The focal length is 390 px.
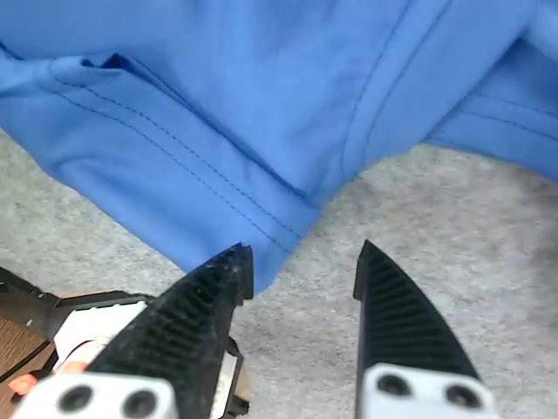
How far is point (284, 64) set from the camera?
0.123m

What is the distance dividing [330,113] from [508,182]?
69mm

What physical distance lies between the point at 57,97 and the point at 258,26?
2.81 inches

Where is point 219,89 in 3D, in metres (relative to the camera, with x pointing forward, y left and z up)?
(0.132, 0.018, 0.038)

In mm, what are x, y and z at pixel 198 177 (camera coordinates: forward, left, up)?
(144, 28, 10)

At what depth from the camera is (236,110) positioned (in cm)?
13.4

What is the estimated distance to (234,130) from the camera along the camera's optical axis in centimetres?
13.7

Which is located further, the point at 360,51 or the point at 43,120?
the point at 43,120

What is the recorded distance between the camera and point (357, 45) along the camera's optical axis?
11.5 centimetres

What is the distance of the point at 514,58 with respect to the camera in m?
0.114

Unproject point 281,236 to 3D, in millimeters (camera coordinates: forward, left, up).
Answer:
(141, -2, -12)

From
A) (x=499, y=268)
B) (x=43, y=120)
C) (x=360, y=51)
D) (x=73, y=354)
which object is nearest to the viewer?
(x=360, y=51)

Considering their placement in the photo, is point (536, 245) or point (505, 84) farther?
point (536, 245)

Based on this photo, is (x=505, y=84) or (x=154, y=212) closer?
(x=505, y=84)

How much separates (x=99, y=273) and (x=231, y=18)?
145 mm

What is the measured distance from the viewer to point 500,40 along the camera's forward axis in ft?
0.337

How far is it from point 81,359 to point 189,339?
5.09 inches

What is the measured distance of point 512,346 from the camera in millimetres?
189

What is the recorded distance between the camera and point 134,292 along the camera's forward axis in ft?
0.680

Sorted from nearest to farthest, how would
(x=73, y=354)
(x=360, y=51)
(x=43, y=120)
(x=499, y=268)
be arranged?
(x=360, y=51)
(x=43, y=120)
(x=499, y=268)
(x=73, y=354)

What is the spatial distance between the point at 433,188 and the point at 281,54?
73 millimetres

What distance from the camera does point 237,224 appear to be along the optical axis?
0.143 meters
